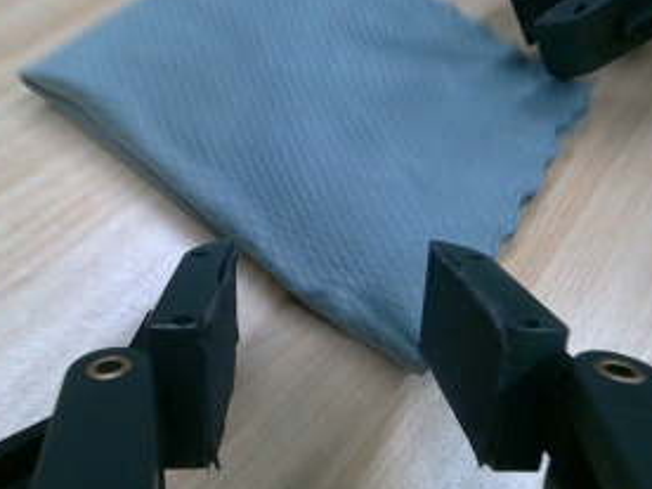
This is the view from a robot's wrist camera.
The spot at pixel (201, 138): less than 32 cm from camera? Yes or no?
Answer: Yes
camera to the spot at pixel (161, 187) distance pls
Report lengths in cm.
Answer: It's about 13.2 cm away.
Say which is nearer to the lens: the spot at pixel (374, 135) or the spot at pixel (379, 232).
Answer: It looks like the spot at pixel (379, 232) is nearer.
